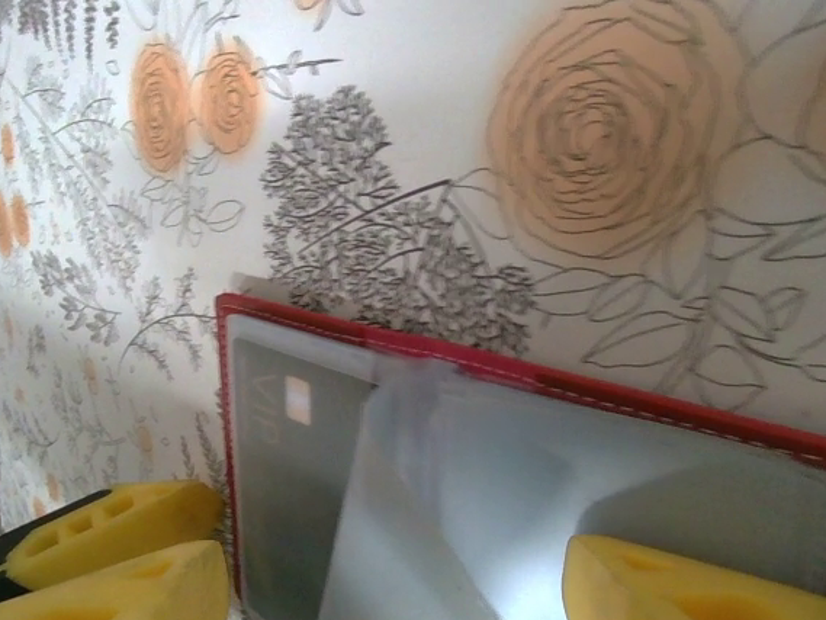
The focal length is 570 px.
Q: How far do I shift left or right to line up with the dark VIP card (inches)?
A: 0.9 in left
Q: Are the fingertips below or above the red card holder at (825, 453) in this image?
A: below
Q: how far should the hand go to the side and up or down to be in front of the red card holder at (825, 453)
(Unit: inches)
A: 2.2 in right; 1.1 in up
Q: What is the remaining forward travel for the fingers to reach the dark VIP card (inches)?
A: approximately 2.0 in
